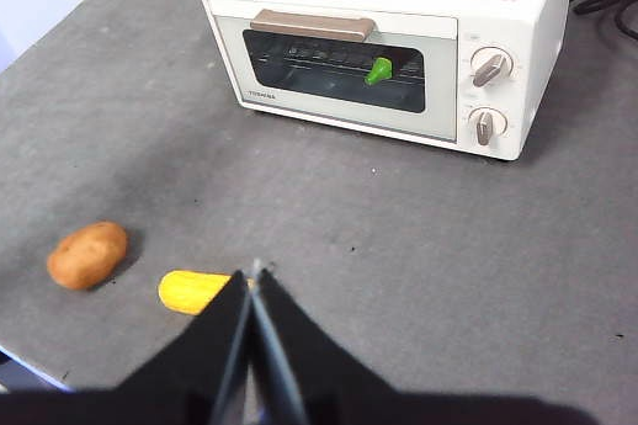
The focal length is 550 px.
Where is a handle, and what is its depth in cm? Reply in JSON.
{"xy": [313, 26], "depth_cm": 56.5}
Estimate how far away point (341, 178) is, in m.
0.674
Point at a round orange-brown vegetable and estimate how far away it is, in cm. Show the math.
Location: (86, 254)
Edge pixels: (76, 231), (101, 280)
Apparent size = sqrt((101 - 76)^2 + (280 - 231)^2) = 55 px
Actual size: about 6.4 cm
Distance from the camera = focal length * actual size / apparent size = 550 * 6.4 / 55 = 64.0 cm
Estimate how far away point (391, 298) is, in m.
0.554
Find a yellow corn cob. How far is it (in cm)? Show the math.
Location: (187, 291)
Edge pixels: (190, 313), (195, 272)
Apparent size = sqrt((195 - 190)^2 + (313 - 272)^2) = 41 px
Actual size: about 4.1 cm
Distance from the camera = focal length * actual size / apparent size = 550 * 4.1 / 41 = 55.0 cm
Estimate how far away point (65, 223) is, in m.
0.734
